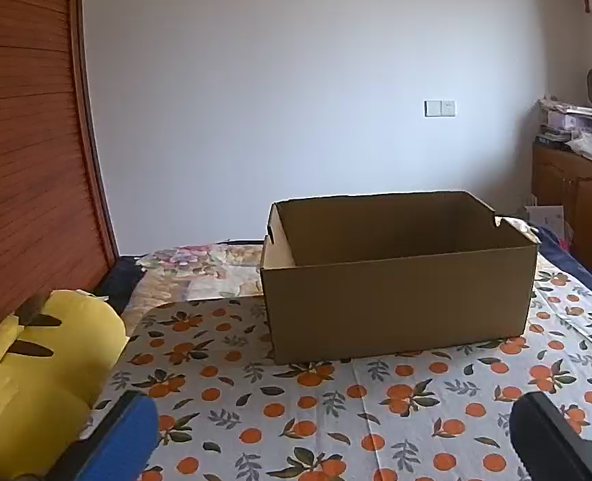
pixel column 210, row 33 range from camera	2.0m
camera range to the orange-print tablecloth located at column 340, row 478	0.3m
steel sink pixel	Not visible
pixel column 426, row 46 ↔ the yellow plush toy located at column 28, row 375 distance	2.2m
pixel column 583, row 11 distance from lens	1.8m
